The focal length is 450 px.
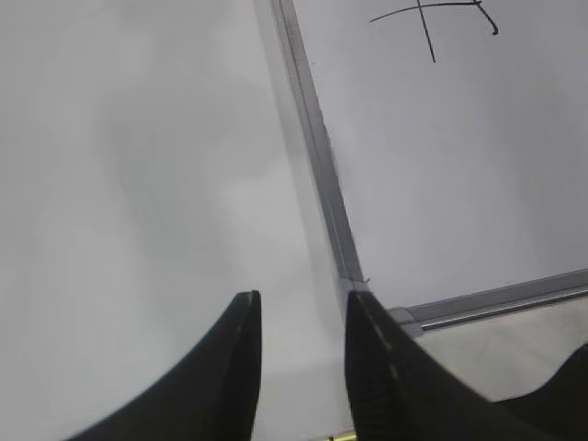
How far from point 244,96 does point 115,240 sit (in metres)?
0.16

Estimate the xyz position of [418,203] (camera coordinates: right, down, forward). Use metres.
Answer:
(0.094, -0.001, 0.343)

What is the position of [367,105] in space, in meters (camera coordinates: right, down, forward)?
(0.059, -0.081, 0.368)

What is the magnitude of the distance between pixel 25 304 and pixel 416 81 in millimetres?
360

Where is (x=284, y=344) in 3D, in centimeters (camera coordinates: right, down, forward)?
(-0.7, 10.2, 33.2)

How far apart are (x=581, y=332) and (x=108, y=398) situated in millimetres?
338

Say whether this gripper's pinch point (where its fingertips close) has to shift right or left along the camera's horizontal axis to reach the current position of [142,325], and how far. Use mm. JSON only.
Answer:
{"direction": "left", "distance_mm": 118}

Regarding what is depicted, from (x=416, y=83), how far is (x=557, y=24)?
122 millimetres

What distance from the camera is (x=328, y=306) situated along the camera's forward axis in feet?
1.10

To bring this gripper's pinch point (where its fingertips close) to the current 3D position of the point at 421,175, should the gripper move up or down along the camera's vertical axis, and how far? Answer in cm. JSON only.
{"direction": "up", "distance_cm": 5.9}

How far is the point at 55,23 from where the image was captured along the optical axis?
425 millimetres

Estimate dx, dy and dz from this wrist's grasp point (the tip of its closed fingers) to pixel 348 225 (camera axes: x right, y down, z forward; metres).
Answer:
(0.039, -0.020, 0.225)

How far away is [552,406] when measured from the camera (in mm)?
300

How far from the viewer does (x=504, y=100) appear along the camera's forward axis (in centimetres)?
35.6

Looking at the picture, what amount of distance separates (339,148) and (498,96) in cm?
13.0

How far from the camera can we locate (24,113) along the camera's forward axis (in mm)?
405

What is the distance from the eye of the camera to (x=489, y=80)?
0.36 meters

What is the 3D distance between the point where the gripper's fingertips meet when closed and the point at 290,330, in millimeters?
221

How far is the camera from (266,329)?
33.6cm

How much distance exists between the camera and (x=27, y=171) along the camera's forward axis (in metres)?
0.39

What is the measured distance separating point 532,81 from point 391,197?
14.5 cm

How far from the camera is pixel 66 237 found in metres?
0.37
